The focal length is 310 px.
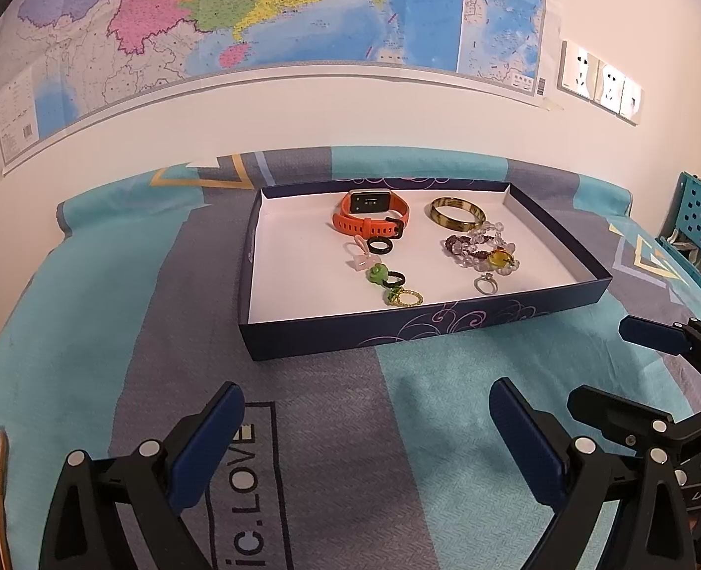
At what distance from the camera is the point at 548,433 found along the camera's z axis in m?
0.066

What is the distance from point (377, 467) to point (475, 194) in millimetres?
312

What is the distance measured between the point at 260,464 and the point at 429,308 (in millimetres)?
123

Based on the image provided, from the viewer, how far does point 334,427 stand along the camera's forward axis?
14.4cm

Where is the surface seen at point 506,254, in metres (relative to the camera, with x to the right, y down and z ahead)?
(0.129, -0.026, 0.229)

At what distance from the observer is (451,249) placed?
25.5 cm

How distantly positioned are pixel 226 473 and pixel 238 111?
14.45 inches

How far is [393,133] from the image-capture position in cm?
35.7

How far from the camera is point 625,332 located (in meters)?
0.147

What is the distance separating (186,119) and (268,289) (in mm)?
272

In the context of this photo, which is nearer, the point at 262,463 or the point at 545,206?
the point at 262,463

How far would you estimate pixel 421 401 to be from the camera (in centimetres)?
15.5

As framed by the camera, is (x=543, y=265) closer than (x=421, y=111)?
Yes

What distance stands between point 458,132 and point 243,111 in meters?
0.281

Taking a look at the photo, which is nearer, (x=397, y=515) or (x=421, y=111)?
(x=397, y=515)

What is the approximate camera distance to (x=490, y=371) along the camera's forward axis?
168 millimetres

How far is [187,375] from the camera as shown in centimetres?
16.1

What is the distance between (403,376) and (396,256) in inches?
4.39

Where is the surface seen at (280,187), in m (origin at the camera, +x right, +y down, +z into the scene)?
(-0.071, -0.098, 0.291)

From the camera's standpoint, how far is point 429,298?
214mm

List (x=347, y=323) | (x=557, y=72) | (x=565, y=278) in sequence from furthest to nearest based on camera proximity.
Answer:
(x=557, y=72), (x=565, y=278), (x=347, y=323)

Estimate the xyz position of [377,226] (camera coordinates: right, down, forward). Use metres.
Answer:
(0.023, -0.050, 0.258)

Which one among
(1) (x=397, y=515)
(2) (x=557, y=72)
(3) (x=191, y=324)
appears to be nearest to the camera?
(1) (x=397, y=515)
